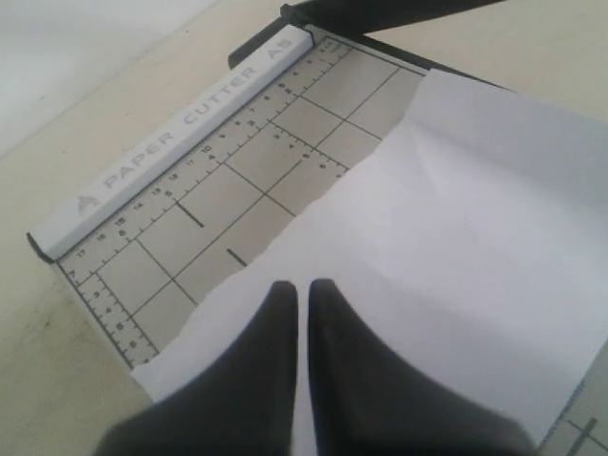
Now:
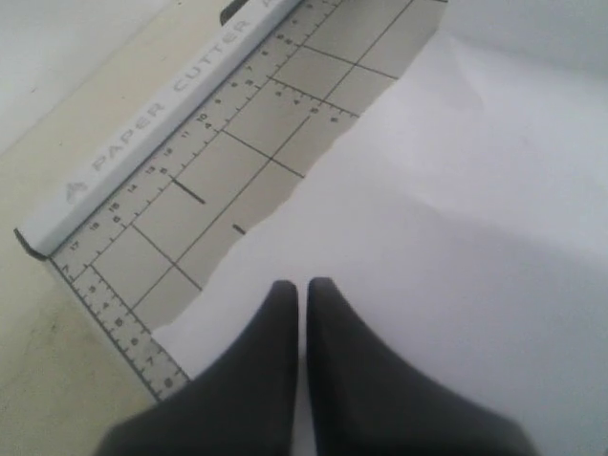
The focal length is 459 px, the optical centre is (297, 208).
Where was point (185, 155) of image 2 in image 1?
[189, 181]
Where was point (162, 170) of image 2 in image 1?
[166, 193]
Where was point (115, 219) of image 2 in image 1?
[120, 233]
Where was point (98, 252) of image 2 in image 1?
[104, 262]
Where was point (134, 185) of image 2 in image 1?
[140, 204]
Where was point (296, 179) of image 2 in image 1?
[288, 216]
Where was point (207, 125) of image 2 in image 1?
[211, 157]
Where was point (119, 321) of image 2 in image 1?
[119, 325]
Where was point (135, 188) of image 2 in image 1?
[141, 207]
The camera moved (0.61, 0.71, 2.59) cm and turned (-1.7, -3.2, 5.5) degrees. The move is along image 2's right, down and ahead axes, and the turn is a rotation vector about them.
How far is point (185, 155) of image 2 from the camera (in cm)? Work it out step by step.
Match in image 1: (189, 181)
Lens distortion: small
Without the rotation = (189, 181) rotated by (1.7, 3.2, -5.5) degrees = (213, 177)
Disparity in x = 213 - 185 = 28 px
Pixels from centre = 213 - 297 = -84 px
Depth = (focal length * move right - pixels from centre * move ahead) / disparity = (459 * 0.61 - (-84) * 2.59) / 28 = (279.99 - (-217.56)) / 28 = 497.55 / 28 = 17.8 cm
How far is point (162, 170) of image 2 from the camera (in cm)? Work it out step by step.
Match in image 1: (166, 193)
Lens distortion: small
Without the rotation = (166, 193) rotated by (1.7, 3.2, -5.5) degrees = (192, 191)
Disparity in x = 192 - 162 = 30 px
Pixels from centre = 192 - 297 = -105 px
Depth = (focal length * move right - pixels from centre * move ahead) / disparity = (459 * 0.61 - (-105) * 2.59) / 30 = (279.99 - (-271.95)) / 30 = 551.94 / 30 = 18.4 cm
